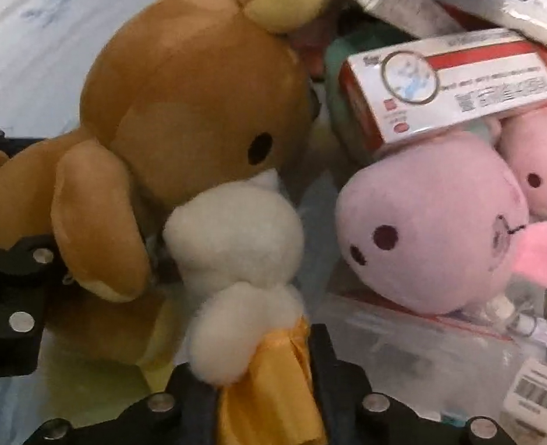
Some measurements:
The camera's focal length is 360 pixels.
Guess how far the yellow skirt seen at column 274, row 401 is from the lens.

3.2 inches, roughly.

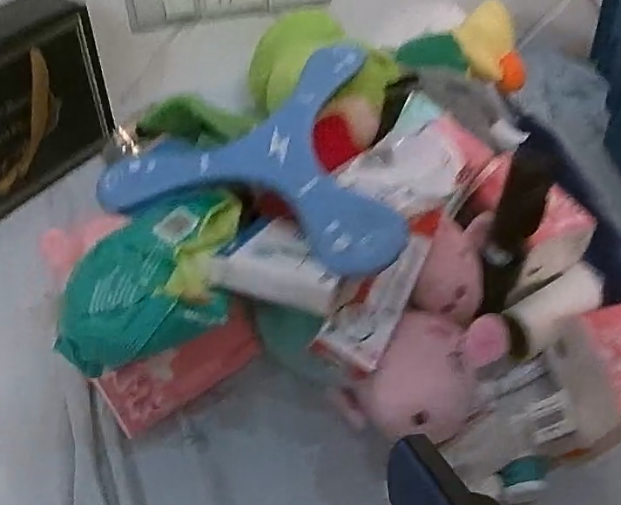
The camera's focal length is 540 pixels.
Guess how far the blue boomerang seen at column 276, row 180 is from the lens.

14.6 inches, roughly.

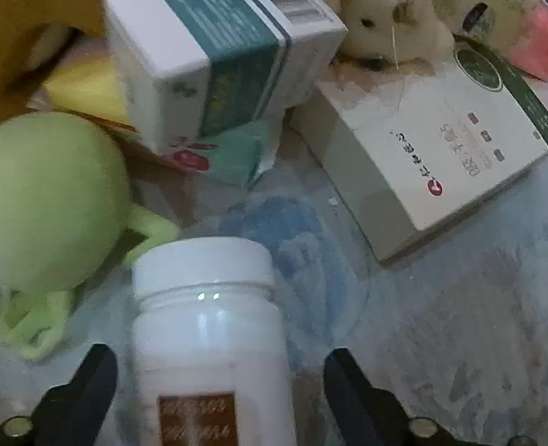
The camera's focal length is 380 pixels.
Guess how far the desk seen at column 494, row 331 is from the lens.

5.8 inches, roughly.

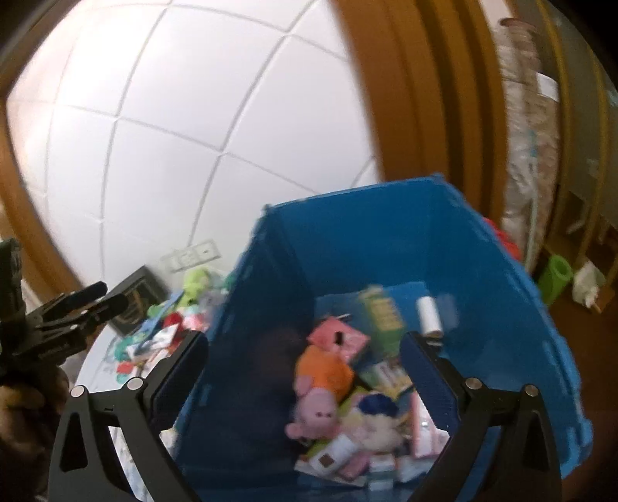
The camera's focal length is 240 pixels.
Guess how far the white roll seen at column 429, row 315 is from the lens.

19.2 inches, roughly.

